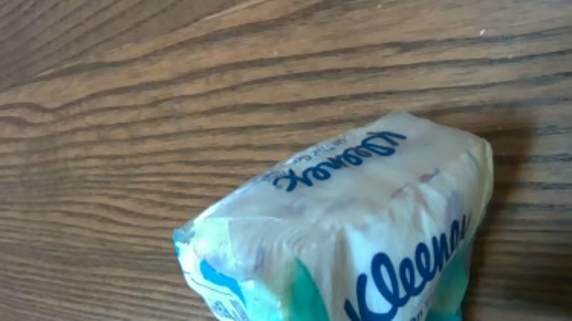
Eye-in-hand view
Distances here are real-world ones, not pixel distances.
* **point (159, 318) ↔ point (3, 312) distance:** 138 millimetres
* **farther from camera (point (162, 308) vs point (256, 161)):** point (162, 308)
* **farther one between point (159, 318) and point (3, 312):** point (3, 312)
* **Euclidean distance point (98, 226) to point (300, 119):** 111 millimetres
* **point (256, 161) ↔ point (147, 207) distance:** 57 millimetres
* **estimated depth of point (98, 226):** 206 millimetres
